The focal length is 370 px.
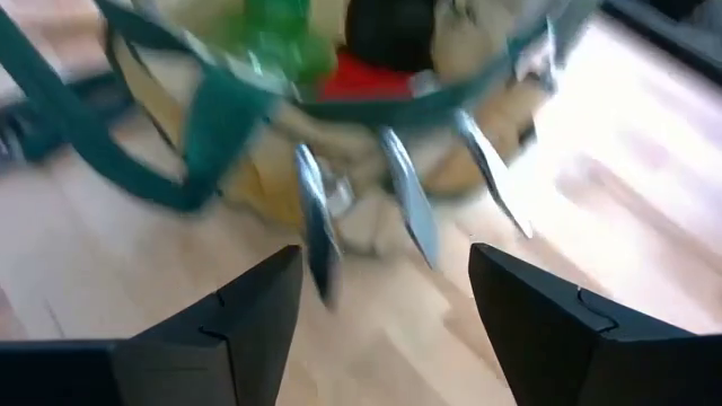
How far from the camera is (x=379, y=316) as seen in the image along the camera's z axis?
0.213 metres

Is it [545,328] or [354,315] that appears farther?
[354,315]

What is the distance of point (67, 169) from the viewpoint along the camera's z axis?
22.8 centimetres

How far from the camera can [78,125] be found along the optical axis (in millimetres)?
127

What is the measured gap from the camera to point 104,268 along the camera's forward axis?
0.202 m

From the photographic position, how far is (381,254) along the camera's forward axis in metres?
0.233

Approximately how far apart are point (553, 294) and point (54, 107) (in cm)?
16.0

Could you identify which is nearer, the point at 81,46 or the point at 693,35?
the point at 81,46

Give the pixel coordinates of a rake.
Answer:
(414,203)

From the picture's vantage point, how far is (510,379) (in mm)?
86

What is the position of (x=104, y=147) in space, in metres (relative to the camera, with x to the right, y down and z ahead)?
(-0.093, -0.020, 0.132)

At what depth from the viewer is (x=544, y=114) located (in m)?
0.327

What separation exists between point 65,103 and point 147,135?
13.3 centimetres

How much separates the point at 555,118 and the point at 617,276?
0.147 meters

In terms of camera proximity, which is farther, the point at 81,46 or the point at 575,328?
the point at 81,46

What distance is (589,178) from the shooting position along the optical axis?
29.5 cm

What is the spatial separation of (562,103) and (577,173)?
0.082 m

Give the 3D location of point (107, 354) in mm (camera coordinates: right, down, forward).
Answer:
(-23, 14, 33)
